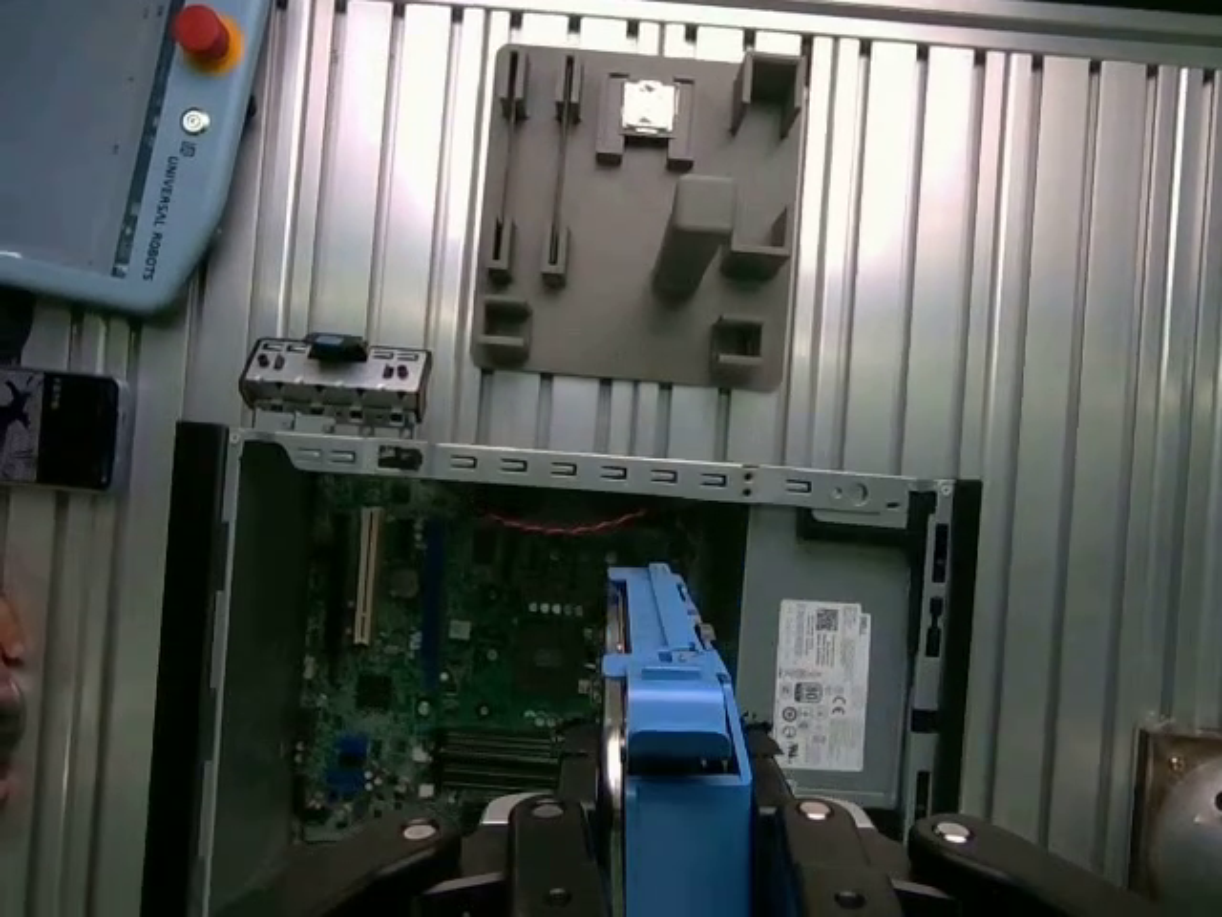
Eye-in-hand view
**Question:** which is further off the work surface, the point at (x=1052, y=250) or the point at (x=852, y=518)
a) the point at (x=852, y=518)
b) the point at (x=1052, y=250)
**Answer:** a

